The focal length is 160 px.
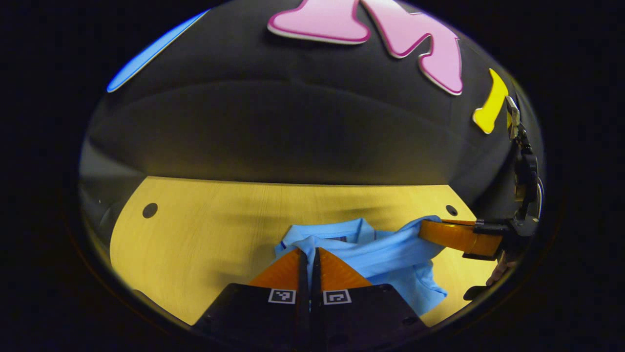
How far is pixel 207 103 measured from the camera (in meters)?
0.151

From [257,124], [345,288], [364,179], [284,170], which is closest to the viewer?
[345,288]

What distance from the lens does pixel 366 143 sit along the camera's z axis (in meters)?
0.250

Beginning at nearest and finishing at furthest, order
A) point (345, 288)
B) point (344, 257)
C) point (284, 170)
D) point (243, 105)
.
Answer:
point (345, 288)
point (344, 257)
point (243, 105)
point (284, 170)

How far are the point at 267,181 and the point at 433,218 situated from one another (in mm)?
305

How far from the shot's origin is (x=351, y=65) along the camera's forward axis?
13.8 cm

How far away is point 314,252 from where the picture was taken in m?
0.121

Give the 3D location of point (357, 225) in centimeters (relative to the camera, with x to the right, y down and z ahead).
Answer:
(8.1, 10.1, 28.5)

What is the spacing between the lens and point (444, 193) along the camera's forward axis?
39.8cm

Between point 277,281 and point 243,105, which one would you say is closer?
point 277,281

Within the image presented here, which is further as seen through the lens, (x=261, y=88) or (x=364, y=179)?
(x=364, y=179)

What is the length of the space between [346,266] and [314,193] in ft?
0.808

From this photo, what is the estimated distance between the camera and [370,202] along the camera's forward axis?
334mm

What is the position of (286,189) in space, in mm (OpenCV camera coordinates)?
(-63, 25, 334)

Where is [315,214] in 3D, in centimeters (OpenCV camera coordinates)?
(0.0, 7.5, 29.2)

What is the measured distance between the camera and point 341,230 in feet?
0.909

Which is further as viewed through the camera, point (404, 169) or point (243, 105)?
point (404, 169)

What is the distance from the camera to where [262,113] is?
0.185 m

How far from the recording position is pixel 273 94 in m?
0.164

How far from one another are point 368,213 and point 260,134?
0.861 feet

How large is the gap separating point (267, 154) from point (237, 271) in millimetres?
218

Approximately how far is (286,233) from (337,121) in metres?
0.216

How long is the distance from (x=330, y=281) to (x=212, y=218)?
259 millimetres
